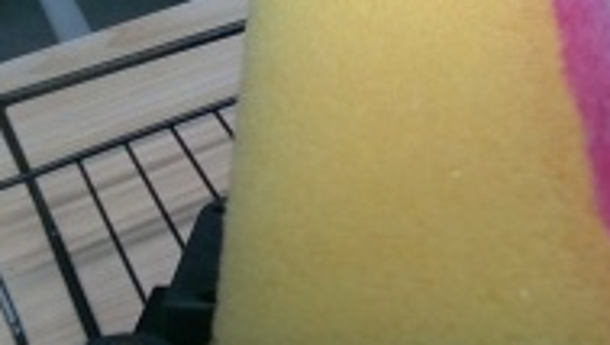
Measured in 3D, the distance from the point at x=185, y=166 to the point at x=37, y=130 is 72 mm.
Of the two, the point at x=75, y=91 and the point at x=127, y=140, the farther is the point at x=75, y=91.
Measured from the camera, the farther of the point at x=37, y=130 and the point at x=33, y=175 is the point at x=37, y=130.
